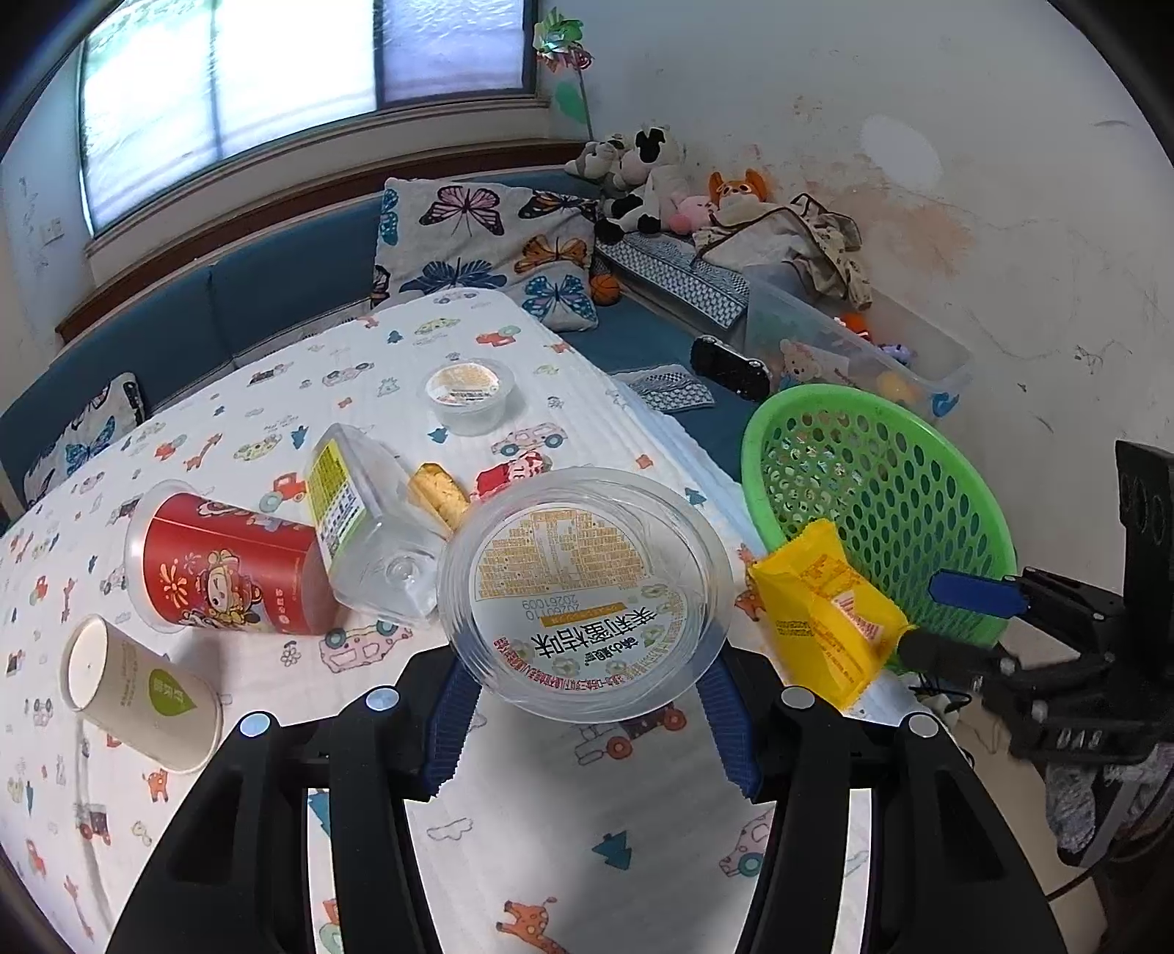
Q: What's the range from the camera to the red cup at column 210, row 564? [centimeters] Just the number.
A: 16.0
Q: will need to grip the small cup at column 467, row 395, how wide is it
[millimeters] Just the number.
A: 58
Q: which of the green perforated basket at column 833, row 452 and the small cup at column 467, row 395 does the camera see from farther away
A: green perforated basket
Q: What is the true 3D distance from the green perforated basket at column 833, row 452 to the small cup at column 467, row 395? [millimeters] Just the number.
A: 345
